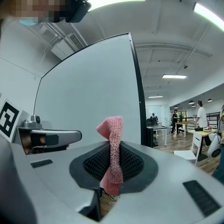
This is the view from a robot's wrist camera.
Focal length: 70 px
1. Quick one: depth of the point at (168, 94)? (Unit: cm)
393.0 cm
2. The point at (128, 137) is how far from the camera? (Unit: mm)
237 mm
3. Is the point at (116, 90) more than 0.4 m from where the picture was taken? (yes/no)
no
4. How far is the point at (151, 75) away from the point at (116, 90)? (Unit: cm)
432.3 cm
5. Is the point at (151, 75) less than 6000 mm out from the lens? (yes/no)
yes
